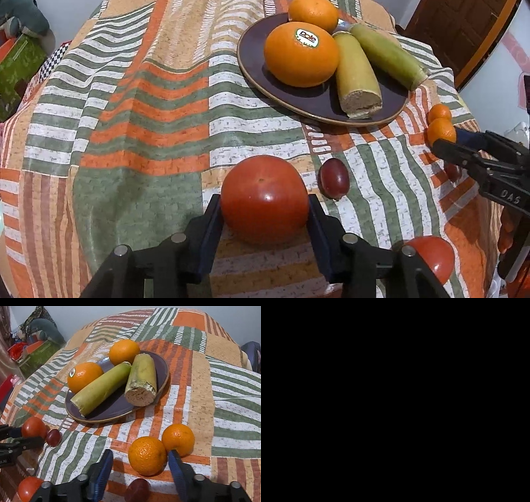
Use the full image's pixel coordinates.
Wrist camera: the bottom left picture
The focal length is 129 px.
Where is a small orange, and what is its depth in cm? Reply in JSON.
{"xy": [147, 455], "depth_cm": 10.8}
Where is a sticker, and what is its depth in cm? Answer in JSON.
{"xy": [72, 372], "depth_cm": 17.8}
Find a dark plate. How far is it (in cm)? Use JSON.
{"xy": [114, 406], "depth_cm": 17.7}
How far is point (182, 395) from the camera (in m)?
0.170
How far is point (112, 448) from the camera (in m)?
0.144
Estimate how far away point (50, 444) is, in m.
0.157
